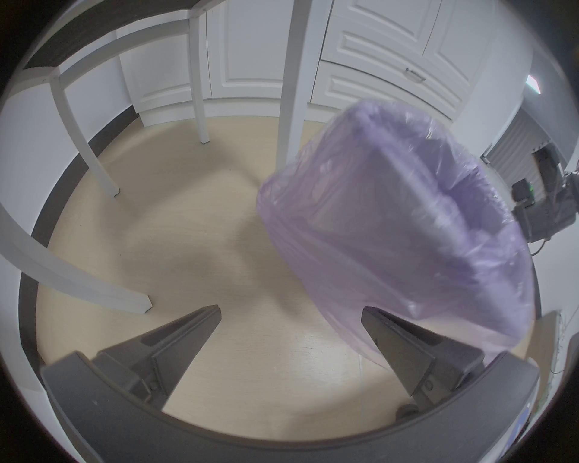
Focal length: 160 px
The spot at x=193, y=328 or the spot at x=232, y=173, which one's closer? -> the spot at x=193, y=328
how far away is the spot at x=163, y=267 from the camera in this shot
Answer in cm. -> 23.8cm
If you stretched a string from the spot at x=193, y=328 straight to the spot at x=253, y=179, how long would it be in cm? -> 35.9cm
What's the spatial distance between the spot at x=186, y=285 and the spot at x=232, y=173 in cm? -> 28.4cm
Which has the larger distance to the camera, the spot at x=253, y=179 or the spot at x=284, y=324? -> the spot at x=253, y=179
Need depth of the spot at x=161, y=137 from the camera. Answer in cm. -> 44.7cm
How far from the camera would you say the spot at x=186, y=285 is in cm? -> 23.1cm
